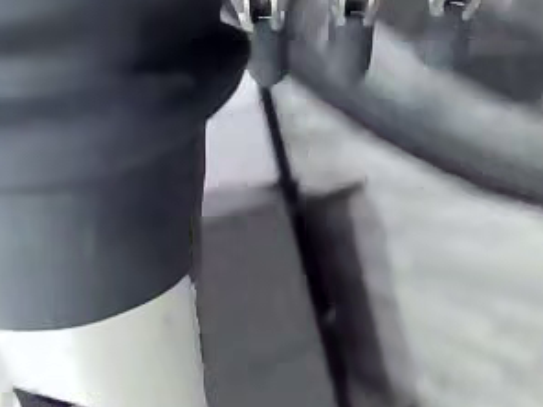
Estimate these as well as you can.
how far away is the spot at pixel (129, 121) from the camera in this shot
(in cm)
5.6
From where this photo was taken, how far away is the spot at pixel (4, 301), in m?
0.065
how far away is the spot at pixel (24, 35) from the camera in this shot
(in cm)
4.8
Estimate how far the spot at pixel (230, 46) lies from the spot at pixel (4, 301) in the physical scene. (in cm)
4.0
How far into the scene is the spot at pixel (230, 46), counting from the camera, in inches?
2.6
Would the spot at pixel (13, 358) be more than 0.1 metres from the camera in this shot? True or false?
false
